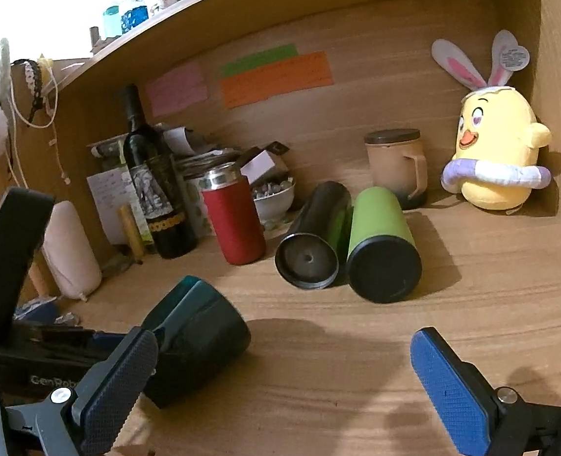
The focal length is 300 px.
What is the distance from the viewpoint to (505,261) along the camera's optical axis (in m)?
0.251

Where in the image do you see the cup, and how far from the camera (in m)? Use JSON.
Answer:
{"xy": [199, 337], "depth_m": 0.191}

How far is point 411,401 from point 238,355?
5.05 inches

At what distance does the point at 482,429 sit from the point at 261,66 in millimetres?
569

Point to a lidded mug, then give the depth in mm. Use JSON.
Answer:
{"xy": [395, 165], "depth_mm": 407}

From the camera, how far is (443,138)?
0.448m

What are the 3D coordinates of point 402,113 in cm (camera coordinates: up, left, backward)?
(19.5, -20.5, -45.6)

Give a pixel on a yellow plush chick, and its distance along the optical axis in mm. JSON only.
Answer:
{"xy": [493, 155], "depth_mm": 301}

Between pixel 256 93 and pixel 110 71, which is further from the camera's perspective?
pixel 256 93

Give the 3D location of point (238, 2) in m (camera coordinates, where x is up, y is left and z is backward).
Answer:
(0.293, 0.055, -0.311)

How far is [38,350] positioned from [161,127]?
1.372 ft

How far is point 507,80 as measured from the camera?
30.6 centimetres

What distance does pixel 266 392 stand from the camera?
0.190 metres

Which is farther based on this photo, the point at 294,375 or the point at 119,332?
the point at 119,332

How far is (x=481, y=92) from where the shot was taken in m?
0.321

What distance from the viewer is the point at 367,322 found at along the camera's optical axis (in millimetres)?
237

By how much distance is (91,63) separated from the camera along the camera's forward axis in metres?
0.349

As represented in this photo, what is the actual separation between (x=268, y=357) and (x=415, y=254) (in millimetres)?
144

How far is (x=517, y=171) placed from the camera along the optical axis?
0.893ft

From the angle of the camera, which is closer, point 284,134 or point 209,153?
point 209,153
